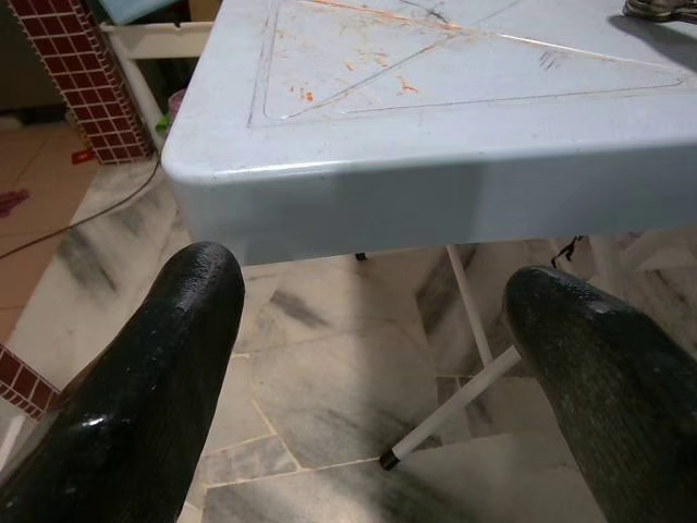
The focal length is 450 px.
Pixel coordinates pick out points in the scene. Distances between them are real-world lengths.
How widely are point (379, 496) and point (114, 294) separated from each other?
795mm

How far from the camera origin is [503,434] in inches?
32.37

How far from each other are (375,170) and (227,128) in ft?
0.202

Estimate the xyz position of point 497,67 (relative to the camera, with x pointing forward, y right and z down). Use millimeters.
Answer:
(189, 62, -85)

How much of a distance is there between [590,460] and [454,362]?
2.883 ft

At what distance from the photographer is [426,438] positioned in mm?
821

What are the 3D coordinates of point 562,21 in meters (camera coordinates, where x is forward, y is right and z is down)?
(0.217, 0.103, -0.120)

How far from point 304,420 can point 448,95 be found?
78.7 cm

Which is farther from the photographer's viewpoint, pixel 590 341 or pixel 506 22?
pixel 506 22

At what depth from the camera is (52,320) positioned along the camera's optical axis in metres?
1.044

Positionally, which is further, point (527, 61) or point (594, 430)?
point (527, 61)

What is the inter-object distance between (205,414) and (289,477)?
0.805 m

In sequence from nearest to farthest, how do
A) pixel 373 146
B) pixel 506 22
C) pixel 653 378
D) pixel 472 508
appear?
pixel 653 378, pixel 373 146, pixel 506 22, pixel 472 508

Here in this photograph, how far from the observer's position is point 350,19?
0.234 meters

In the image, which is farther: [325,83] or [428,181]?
[325,83]

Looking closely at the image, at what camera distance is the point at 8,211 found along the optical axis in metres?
1.330

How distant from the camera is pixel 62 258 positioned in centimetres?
119.0

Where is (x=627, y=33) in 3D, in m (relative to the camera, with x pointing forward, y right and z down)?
(0.202, 0.127, -0.106)

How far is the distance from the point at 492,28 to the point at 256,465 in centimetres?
80.6

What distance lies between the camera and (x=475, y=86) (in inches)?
7.05

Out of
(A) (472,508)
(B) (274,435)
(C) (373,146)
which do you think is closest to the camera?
(C) (373,146)

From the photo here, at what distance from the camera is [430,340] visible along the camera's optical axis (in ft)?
3.123

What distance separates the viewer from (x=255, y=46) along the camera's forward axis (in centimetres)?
21.6
